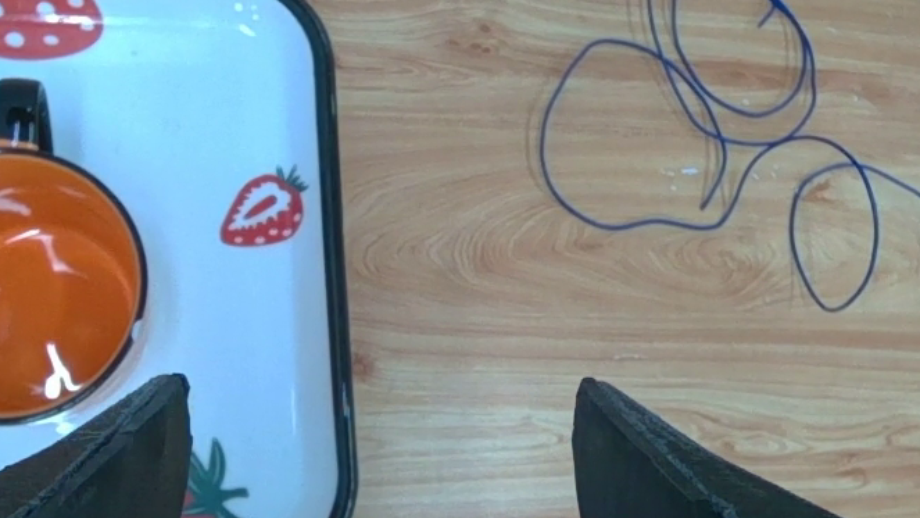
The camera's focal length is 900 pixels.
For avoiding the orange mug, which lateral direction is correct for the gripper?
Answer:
right
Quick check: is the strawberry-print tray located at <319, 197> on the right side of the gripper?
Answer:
No.
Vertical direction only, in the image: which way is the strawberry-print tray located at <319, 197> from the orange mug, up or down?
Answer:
up
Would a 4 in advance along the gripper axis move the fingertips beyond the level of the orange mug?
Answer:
No.
